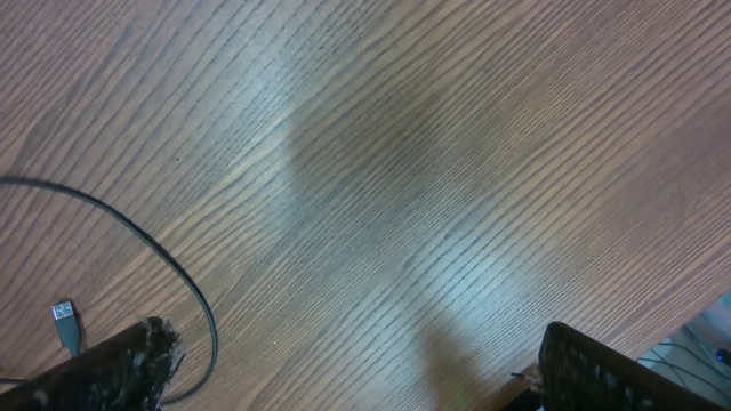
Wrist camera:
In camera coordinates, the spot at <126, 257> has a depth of 12.3 inches.
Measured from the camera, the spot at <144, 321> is 12.7 inches away.
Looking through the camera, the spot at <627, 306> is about 14.6 inches away.
